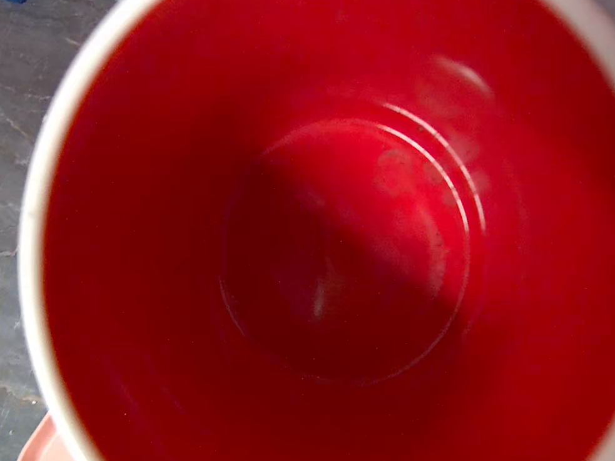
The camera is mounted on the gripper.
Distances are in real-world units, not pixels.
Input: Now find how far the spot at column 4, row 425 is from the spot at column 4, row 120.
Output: Approx. 22.4 cm.
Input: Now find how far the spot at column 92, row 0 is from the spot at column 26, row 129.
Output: Approx. 11.7 cm.
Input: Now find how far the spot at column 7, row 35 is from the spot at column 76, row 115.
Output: Approx. 40.3 cm.
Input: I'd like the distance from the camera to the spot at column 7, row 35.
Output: Approx. 36.6 cm.
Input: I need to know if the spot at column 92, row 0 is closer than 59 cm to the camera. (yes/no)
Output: Yes.
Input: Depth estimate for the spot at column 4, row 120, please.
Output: Approx. 34.8 cm.
